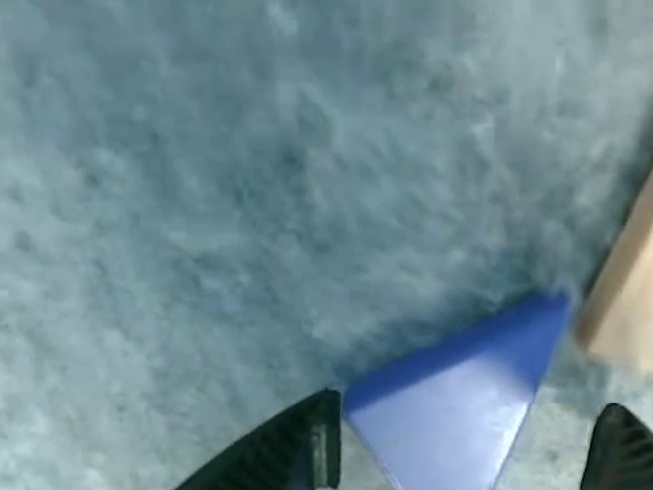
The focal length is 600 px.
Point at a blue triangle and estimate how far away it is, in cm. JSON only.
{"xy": [438, 415], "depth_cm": 11.4}
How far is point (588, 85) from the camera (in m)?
0.096
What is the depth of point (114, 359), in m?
0.119
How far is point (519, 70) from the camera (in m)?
0.096
